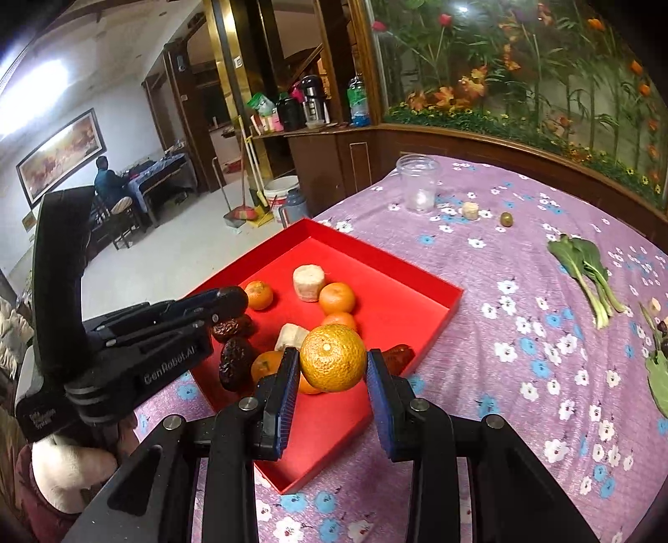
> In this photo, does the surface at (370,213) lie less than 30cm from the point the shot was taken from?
Nope.
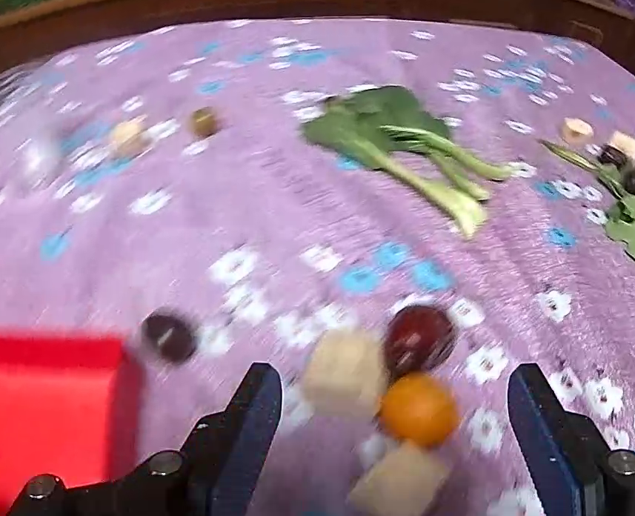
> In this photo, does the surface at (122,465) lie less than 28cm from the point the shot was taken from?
Yep.
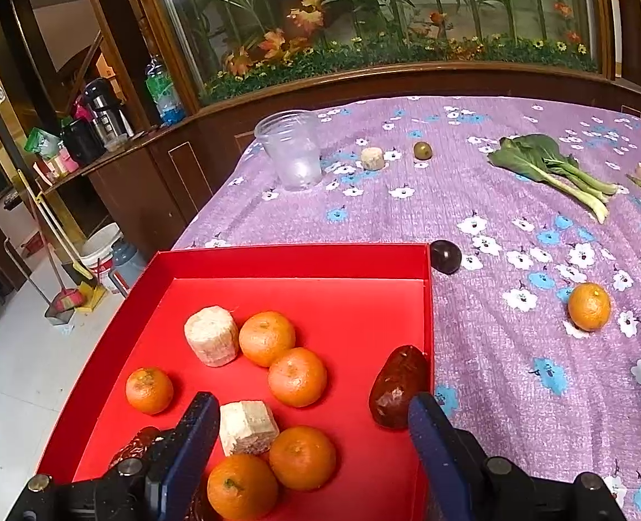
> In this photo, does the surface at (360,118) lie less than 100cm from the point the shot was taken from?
Yep.
